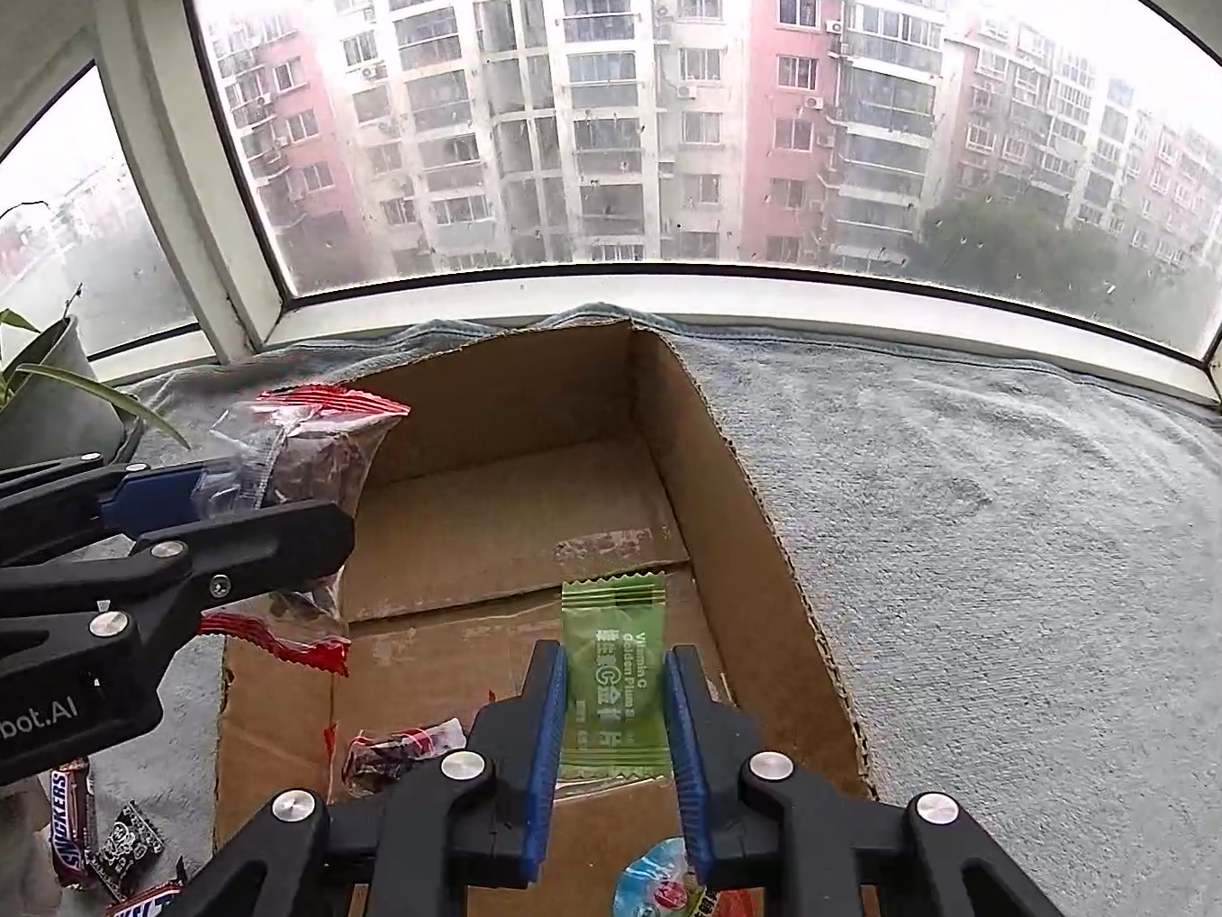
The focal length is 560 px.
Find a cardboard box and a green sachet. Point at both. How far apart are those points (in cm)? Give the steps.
Cardboard box: at (750, 510), depth ≈ 16.6 cm
Green sachet: at (612, 672), depth ≈ 11.7 cm
Difference in the image plane ≈ 5.6 cm
Depth difference = 16.6 - 11.7 = 4.9 cm
Distance = sqrt(difference in the image plane^2 + depth difference^2) = sqrt(5.6^2 + 4.9^2) = 7.4 cm
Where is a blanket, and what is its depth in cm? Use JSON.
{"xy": [1056, 537], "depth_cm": 21.5}
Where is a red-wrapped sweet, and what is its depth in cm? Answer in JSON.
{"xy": [403, 749], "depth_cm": 15.1}
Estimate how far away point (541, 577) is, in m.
0.221
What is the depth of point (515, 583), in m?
0.220
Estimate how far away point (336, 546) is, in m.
0.117
